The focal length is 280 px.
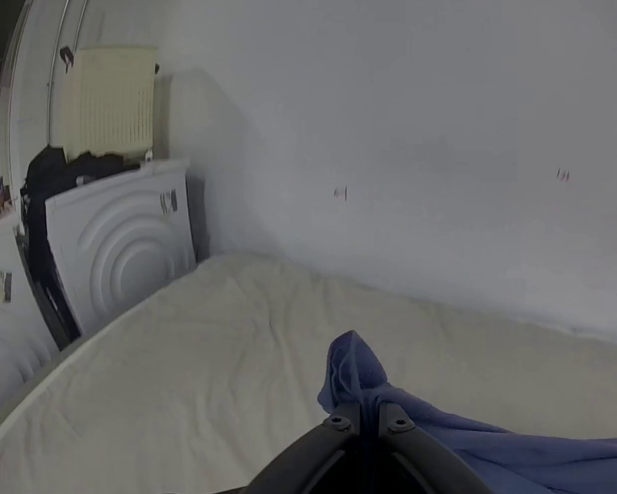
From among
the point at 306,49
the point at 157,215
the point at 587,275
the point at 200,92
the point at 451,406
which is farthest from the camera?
the point at 200,92

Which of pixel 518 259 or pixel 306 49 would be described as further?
pixel 306 49

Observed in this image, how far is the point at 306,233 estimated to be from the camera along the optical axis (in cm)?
100.3

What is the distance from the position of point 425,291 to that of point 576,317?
1.776 feet

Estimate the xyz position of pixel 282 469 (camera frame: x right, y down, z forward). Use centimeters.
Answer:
(-1.0, 5.8, 6.0)

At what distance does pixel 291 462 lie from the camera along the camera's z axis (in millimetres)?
63

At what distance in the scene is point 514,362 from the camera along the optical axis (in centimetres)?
49.7

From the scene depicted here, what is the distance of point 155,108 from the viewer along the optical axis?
1214mm

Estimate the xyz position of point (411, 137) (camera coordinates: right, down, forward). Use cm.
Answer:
(27.6, -31.8, 73.5)

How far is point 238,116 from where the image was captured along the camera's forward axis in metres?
1.00

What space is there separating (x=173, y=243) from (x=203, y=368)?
0.66 meters

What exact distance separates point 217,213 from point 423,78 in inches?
36.41

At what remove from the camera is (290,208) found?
1.00 meters

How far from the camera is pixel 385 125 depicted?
0.76m

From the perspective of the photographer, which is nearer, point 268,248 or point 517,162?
point 517,162

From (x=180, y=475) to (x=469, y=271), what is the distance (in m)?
0.87

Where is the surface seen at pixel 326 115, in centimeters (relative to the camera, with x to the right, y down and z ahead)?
(4.0, -41.0, 83.5)

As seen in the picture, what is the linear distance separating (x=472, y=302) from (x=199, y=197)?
3.830ft

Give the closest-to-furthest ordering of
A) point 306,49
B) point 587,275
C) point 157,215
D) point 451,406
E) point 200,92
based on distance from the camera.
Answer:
1. point 451,406
2. point 587,275
3. point 306,49
4. point 157,215
5. point 200,92

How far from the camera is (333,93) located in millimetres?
803

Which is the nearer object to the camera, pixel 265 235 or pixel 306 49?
pixel 306 49

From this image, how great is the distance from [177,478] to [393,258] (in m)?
0.81

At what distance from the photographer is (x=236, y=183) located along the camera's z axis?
1.09 metres
